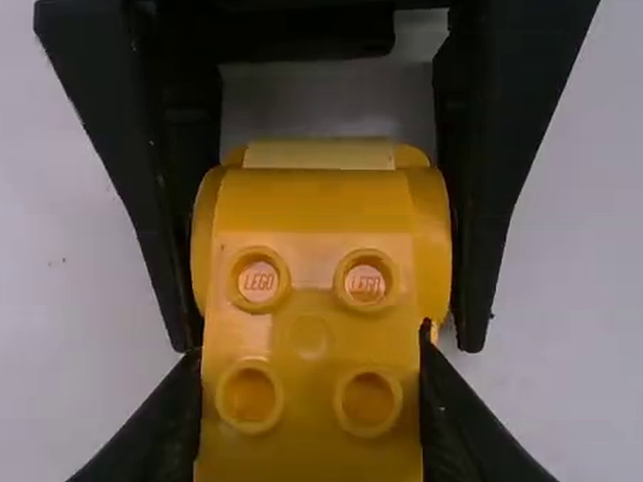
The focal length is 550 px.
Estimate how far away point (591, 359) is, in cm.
13.1
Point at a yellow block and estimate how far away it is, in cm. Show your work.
Position in the image: (321, 248)
Edge pixels: (205, 324), (420, 324)
Span in pixels = 420 - 205 = 215 px
True span ≈ 3.3 cm
Distance from the camera = focal length * true span / span in pixels = 550 * 3.3 / 215 = 8.4 cm
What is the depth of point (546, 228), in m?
0.142
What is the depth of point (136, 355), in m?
0.138
